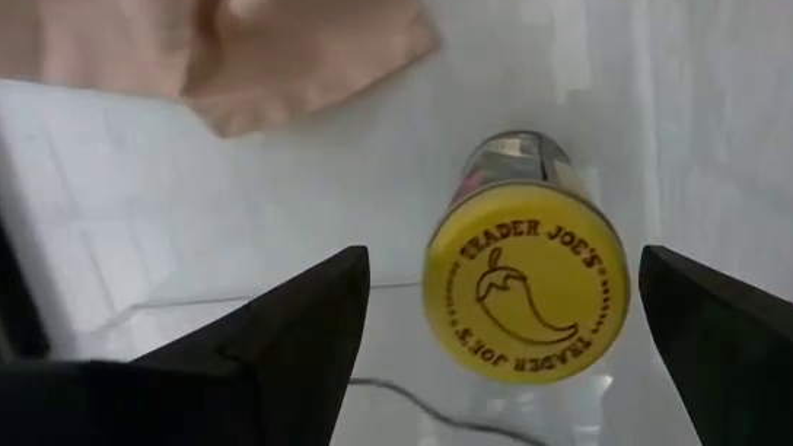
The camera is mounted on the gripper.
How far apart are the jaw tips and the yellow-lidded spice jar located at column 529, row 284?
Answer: 0.7 centimetres.
